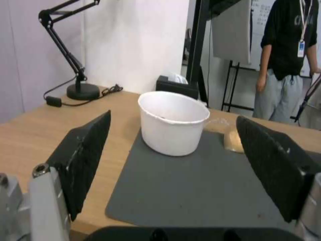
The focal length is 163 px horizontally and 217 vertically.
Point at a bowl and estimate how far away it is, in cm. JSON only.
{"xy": [172, 122], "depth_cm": 41.7}
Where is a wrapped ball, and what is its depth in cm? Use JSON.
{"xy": [233, 140], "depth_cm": 53.4}
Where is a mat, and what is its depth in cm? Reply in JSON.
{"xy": [187, 187], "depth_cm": 38.5}
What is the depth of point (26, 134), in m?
0.471
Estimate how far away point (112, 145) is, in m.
0.487
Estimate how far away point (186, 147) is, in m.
0.464
